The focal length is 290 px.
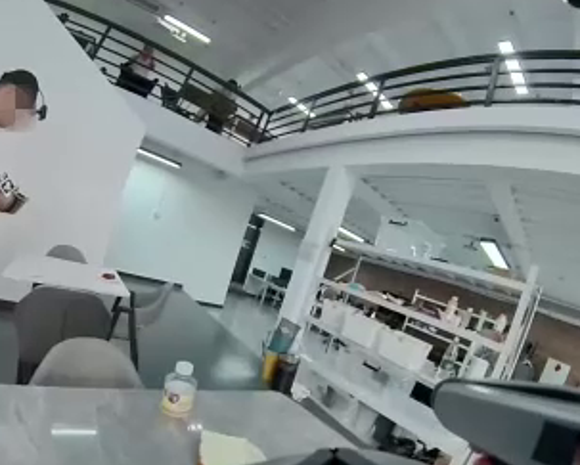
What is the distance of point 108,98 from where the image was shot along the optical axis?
2.58 metres

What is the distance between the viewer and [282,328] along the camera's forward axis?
264.0cm

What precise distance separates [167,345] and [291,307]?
1.40m

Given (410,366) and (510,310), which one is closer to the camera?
(410,366)

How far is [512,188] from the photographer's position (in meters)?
2.29

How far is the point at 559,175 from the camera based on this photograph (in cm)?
143.5

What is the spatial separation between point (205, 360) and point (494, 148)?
3164 mm

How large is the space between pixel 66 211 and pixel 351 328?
9.115 ft

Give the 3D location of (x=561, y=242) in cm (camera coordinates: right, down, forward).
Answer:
(310.2, -7.5, 254.8)

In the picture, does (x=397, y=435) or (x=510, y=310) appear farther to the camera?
(x=510, y=310)

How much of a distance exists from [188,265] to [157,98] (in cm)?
300.5

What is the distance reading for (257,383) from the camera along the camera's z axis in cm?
251.0

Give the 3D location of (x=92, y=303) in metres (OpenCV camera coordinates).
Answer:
(-0.879, 0.268, 1.154)

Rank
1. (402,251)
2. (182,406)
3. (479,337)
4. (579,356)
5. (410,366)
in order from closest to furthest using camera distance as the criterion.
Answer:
(182,406), (479,337), (410,366), (402,251), (579,356)

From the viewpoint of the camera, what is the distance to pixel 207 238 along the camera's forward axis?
5.87m

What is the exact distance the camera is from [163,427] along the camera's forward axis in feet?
1.78

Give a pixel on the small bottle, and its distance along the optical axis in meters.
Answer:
[178, 389], 0.585 meters

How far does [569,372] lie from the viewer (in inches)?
134.06
